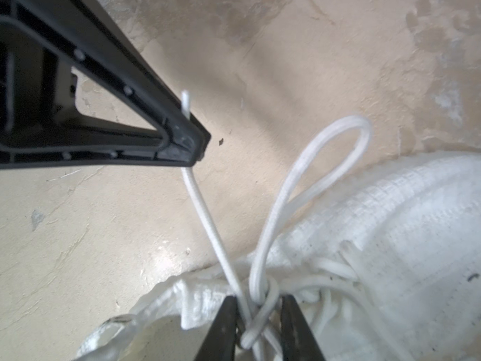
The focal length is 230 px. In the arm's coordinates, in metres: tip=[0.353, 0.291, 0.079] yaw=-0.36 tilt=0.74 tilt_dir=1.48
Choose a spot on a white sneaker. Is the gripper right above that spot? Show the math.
White sneaker: at (418, 244)
Going straight down, the gripper lands at: (257, 312)
Error right in the image ≈ 0.077 m
Error up in the image ≈ 0.024 m
Image right, in the arm's axes = (cos(yaw), sin(yaw)) = (cos(-0.36), sin(-0.36)) = (0.936, -0.352)
Image up, in the arm's axes = (-sin(yaw), cos(yaw)) = (0.352, 0.936)
Move = error right × image right + error up × image up = 0.077 × (0.936, -0.352) + 0.024 × (0.352, 0.936) = (0.081, -0.005) m
New position = tip + move = (0.353, 0.291) + (0.081, -0.005) = (0.434, 0.286) m
Distance to move = √(0.081² + (-0.005)²) = 0.081 m
Lined up (within 0.02 m)? 0.081 ≥ 0.02, so no
